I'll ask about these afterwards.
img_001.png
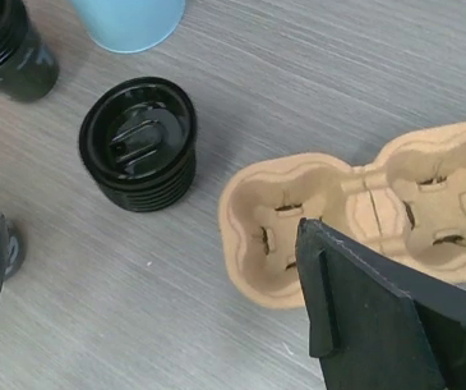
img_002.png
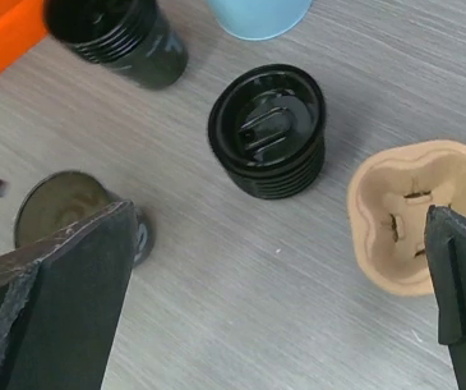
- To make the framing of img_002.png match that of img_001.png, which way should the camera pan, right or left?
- right
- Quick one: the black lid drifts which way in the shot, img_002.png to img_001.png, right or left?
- left
